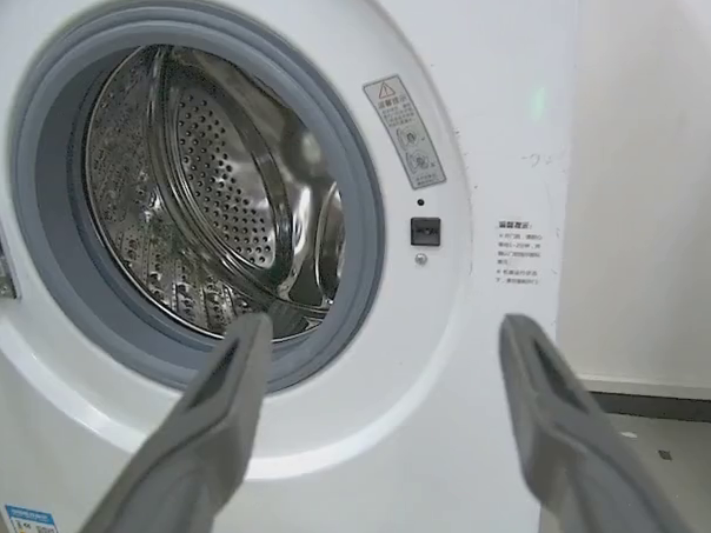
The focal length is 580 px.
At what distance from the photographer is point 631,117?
80.5 centimetres

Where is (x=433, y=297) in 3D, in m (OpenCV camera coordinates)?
(0.062, 0.024, 0.451)

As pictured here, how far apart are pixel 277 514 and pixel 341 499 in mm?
75

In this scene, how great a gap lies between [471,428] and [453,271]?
0.436 feet

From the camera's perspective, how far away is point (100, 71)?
19.11 inches

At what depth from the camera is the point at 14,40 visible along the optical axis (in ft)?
1.56

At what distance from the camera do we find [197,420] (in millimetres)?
87

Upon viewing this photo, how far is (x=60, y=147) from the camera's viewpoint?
52.9cm

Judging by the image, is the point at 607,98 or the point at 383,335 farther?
the point at 607,98

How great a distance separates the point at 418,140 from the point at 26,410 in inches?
19.08

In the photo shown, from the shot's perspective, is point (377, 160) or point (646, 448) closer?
point (377, 160)

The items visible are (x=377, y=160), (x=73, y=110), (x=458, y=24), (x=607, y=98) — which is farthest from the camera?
(x=607, y=98)

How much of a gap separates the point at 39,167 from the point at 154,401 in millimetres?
238

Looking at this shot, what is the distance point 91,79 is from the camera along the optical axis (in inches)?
19.37

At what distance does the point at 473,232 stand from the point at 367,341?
0.14 meters

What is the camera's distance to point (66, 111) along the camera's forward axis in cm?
50.4

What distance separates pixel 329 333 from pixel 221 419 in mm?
399

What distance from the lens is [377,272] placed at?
45.8cm

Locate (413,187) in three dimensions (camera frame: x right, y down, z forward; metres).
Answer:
(0.043, -0.058, 0.426)

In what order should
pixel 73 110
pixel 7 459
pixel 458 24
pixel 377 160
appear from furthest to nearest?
pixel 7 459
pixel 73 110
pixel 377 160
pixel 458 24

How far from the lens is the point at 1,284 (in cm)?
56.2

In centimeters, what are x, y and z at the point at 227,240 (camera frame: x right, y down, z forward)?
(-19.7, -4.0, 91.1)

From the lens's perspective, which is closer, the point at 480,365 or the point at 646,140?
the point at 480,365
